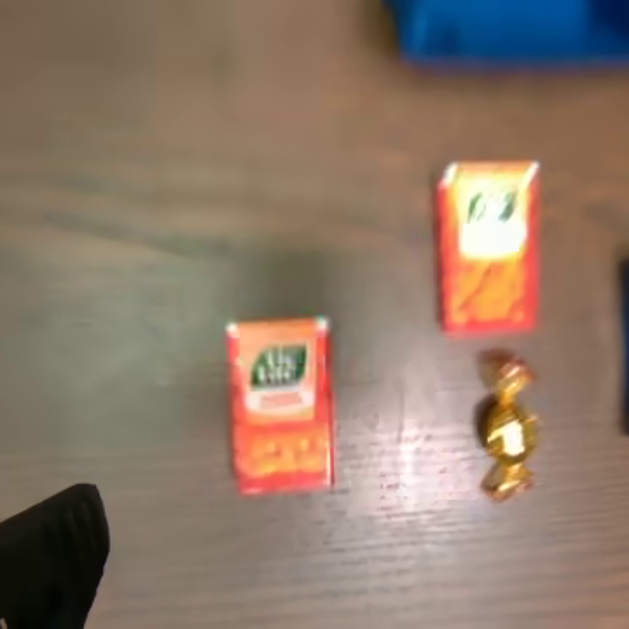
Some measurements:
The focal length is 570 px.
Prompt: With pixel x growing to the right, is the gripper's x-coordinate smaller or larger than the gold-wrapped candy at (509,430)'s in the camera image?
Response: Smaller

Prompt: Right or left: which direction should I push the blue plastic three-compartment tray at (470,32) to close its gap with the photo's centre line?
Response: Left

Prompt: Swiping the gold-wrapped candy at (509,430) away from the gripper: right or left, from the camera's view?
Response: Right

